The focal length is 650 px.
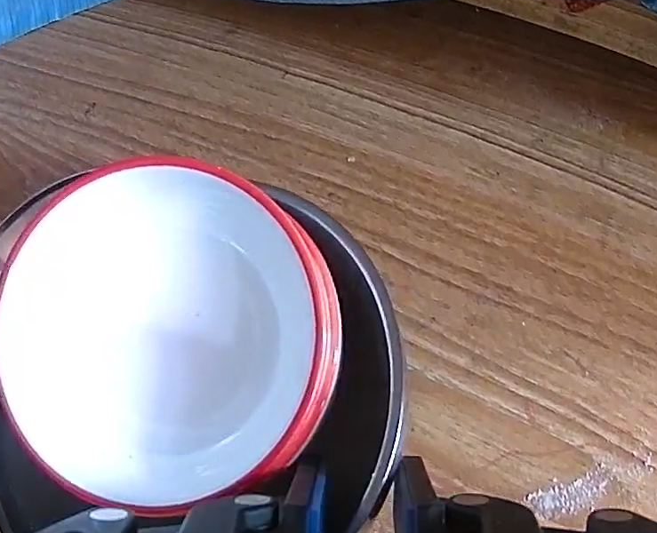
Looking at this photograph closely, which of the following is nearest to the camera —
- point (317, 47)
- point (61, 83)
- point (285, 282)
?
point (285, 282)

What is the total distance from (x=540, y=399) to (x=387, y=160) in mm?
133

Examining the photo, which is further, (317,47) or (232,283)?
(317,47)

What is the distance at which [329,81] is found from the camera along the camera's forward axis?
33.9cm

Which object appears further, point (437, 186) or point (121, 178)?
point (437, 186)

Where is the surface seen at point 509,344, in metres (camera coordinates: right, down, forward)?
(0.073, 0.031, 0.256)

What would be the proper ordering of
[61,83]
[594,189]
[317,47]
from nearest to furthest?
[594,189] < [317,47] < [61,83]

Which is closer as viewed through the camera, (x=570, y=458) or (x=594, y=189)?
(x=570, y=458)

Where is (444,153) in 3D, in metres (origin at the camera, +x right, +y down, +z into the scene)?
(0.054, -0.054, 0.304)

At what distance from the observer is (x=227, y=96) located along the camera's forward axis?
351mm

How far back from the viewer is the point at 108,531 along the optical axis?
0.265ft

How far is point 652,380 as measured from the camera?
23.5 cm

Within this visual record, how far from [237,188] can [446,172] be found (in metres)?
0.173

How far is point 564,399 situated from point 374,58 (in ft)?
0.666

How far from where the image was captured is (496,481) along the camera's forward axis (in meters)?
0.232

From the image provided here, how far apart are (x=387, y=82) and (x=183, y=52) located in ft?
0.428

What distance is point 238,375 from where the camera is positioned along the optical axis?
0.144m

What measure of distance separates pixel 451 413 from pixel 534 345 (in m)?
0.044

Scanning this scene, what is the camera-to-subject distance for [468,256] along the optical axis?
277 millimetres

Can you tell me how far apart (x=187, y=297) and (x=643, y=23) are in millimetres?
208

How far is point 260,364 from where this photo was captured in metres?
0.143

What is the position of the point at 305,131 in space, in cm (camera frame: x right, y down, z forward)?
(-1.2, -6.8, 32.7)

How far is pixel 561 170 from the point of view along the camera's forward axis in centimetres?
28.6
